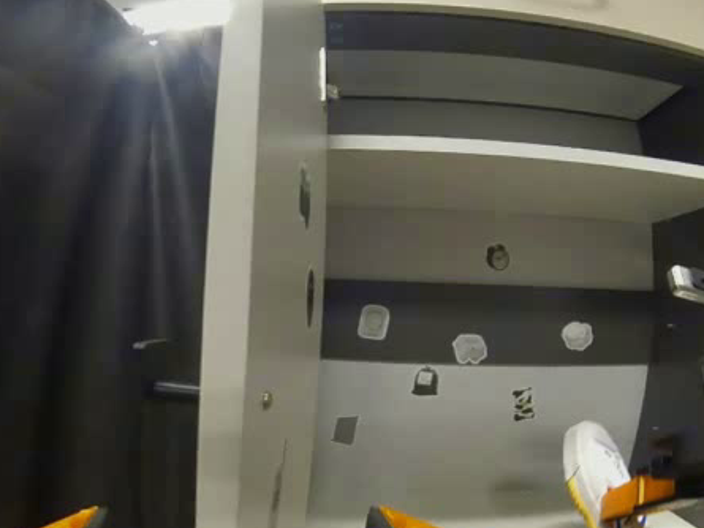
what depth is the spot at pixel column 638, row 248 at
64.2 cm

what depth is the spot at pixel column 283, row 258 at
23.0 cm

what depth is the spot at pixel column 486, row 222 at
65.5 cm

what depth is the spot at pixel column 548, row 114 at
67.1 cm

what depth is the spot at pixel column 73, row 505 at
72.5 cm

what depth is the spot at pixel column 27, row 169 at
68.7 cm

